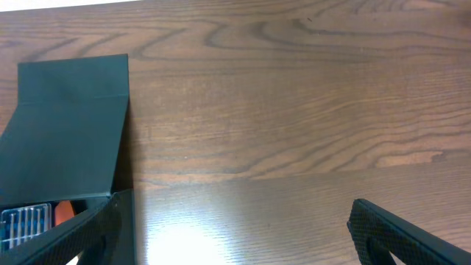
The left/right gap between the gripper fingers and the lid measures 0.28 m left.
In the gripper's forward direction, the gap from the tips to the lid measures 0.27 m.
